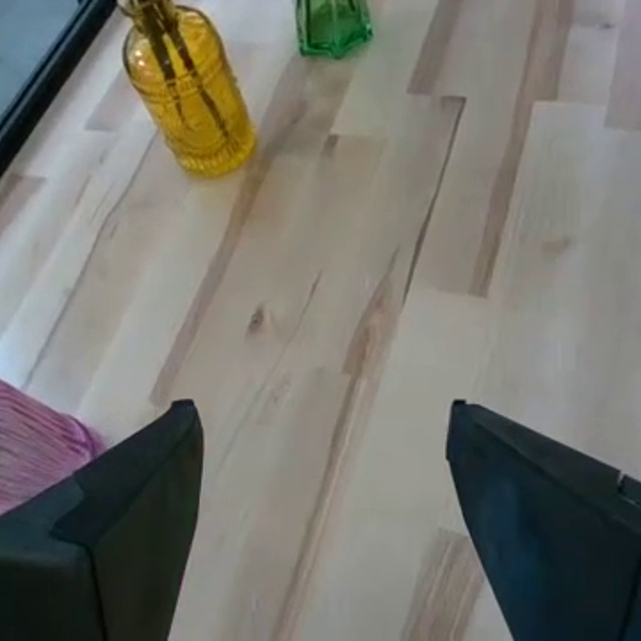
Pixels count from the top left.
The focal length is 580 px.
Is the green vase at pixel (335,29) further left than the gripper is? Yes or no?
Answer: No.
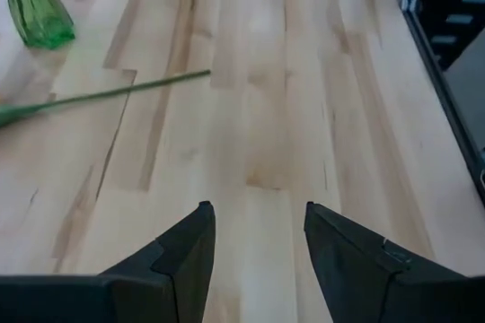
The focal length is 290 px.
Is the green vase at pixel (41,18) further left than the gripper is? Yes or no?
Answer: Yes.
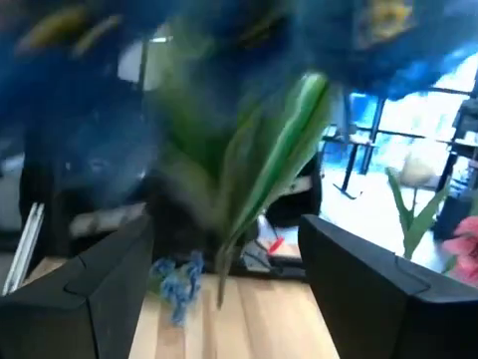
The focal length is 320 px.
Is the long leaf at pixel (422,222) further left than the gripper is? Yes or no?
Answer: No.
